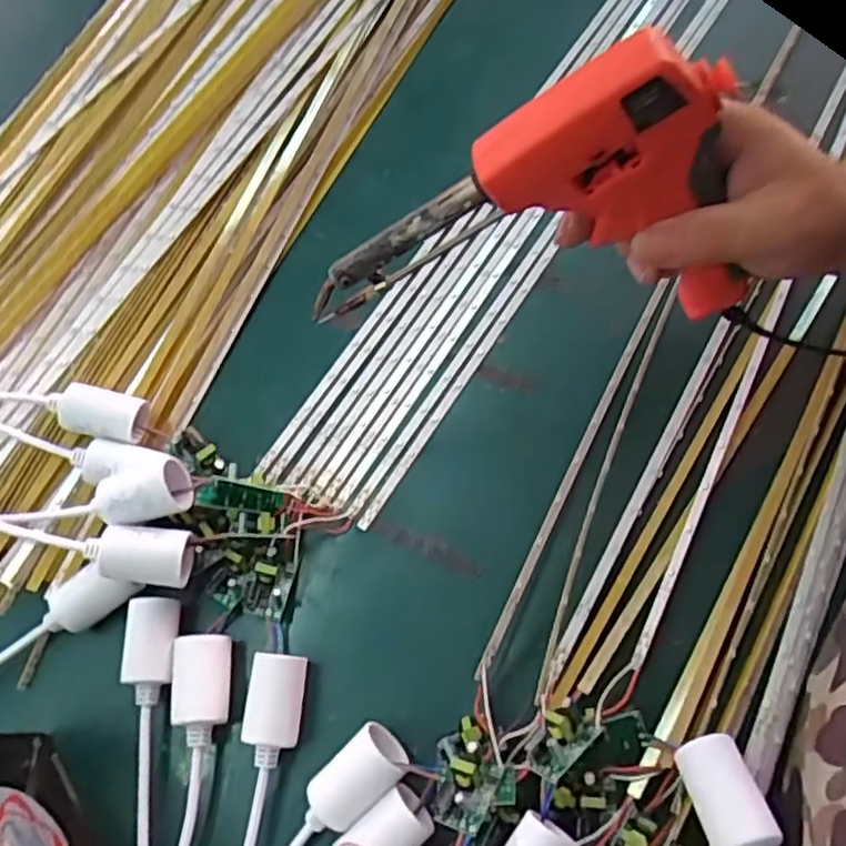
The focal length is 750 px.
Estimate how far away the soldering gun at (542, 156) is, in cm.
31.8
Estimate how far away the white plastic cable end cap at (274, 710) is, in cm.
38.2
